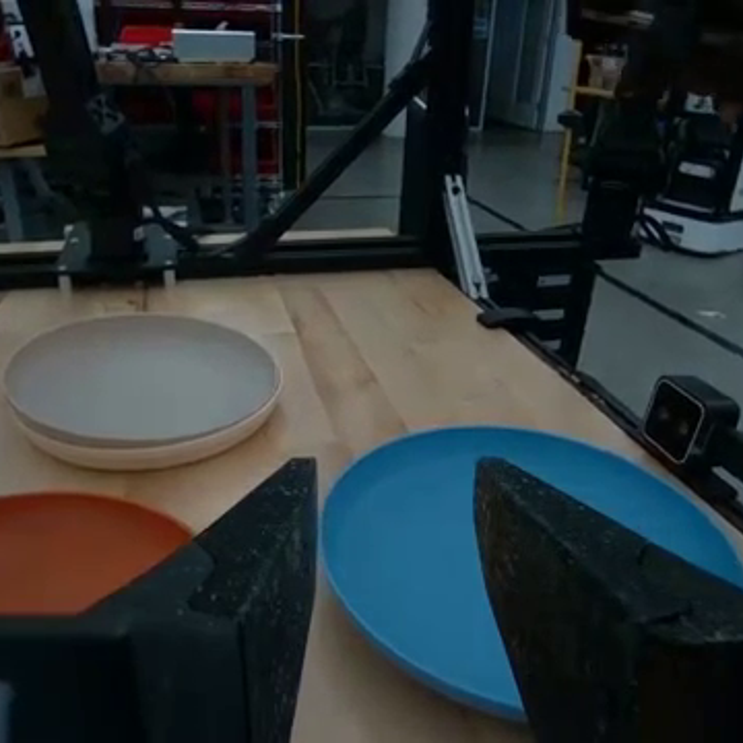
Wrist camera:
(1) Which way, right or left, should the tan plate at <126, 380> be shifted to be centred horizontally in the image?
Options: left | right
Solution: right
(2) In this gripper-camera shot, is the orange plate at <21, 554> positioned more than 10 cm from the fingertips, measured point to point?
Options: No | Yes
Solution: Yes
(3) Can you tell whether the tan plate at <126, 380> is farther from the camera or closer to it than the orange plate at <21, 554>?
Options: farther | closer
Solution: farther
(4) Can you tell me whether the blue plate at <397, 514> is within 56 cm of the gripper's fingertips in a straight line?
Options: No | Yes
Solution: Yes
